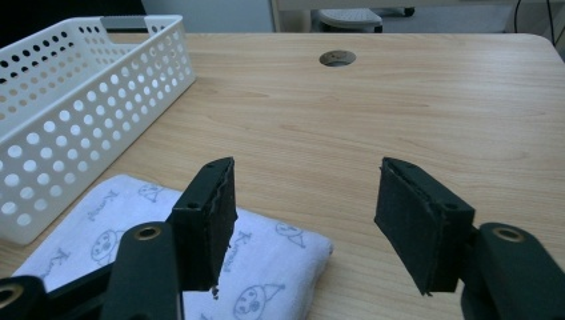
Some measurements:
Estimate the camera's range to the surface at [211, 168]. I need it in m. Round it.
0.09 metres
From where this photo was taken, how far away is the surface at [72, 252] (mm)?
191 millimetres
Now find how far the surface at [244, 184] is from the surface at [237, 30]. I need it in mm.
1425 millimetres
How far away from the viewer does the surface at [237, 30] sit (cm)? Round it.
148 centimetres
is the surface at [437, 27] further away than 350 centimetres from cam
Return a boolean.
False
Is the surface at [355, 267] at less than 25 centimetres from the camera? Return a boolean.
True
